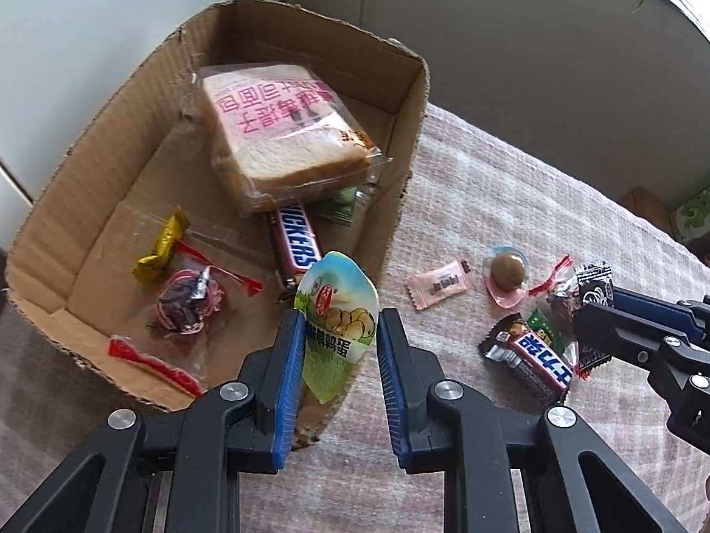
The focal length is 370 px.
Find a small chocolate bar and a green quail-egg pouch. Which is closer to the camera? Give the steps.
Small chocolate bar: pixel (292, 234), depth ≈ 20.7 cm
Green quail-egg pouch: pixel (336, 298), depth ≈ 11.2 cm
Compare the depths: 11.2 < 20.7
Closer: green quail-egg pouch
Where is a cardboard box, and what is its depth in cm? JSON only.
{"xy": [133, 166], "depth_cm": 21.5}
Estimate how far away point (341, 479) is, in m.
0.17
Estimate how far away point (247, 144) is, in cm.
19.7
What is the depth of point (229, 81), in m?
0.21
